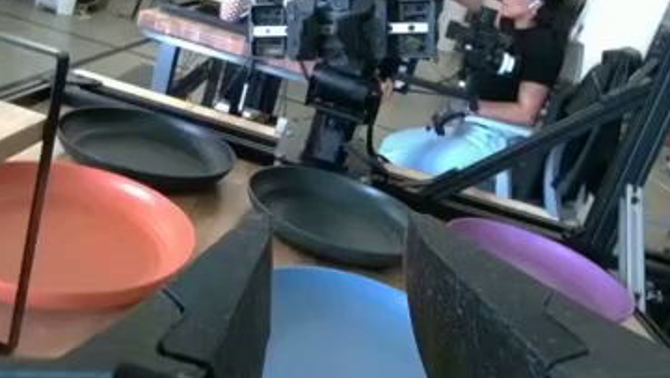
The estimated depth of the spot at (227, 38) from the camera is 1723 mm.
The estimated depth of the spot at (373, 6) from the camera is 553 mm.
The estimated depth of the spot at (175, 8) from the camera is 1825 mm.
The estimated depth of the spot at (103, 321) from the camera is 393 mm.
